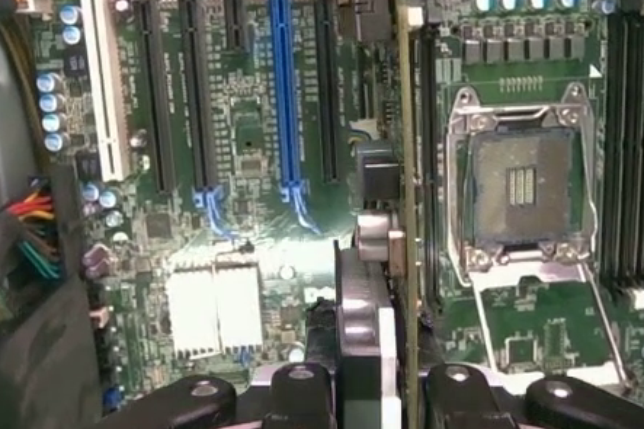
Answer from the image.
how far away is the processor socket at (x=522, y=181) from the motherboard at (x=239, y=13)
[m]
Answer: 0.16m
Edge to edge, how wide is the processor socket at (x=522, y=181) in m?
Answer: 0.07m
Pick the nearer of the motherboard at (x=239, y=13) and the gpu at (x=369, y=304).
Answer: The gpu
Could you estimate how far the processor socket at (x=522, y=181) is from the camera in m?
Answer: 0.29m
